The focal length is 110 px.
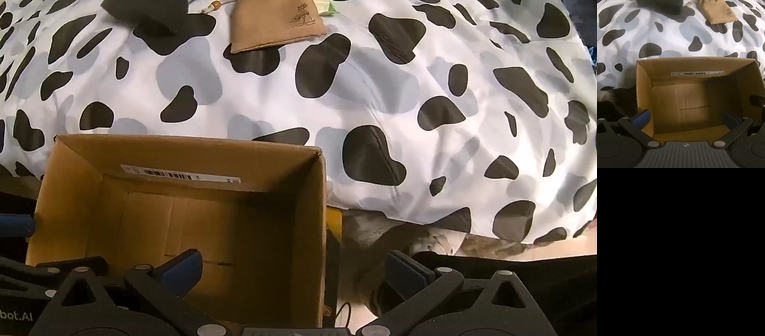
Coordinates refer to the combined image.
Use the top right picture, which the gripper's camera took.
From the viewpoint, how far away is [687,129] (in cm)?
30.8

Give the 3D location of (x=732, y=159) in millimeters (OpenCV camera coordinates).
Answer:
(25, 38, 42)

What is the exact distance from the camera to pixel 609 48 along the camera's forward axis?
0.676 feet

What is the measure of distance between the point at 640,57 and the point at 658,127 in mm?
198

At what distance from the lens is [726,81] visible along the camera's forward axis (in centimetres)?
32.4

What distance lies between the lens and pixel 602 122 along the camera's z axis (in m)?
0.075

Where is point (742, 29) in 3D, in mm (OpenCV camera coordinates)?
(178, -161, 265)

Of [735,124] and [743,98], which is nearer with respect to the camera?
[735,124]

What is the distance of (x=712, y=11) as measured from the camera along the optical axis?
9.77 inches

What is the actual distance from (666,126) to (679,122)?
38mm

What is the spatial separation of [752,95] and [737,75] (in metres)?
0.135

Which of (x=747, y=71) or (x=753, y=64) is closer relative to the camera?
(x=753, y=64)

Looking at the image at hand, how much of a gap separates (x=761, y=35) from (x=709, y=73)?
237 millimetres

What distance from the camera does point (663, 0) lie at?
0.677 feet

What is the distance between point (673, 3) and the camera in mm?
210

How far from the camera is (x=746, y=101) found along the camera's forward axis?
0.832 feet

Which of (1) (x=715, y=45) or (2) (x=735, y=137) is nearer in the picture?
(2) (x=735, y=137)
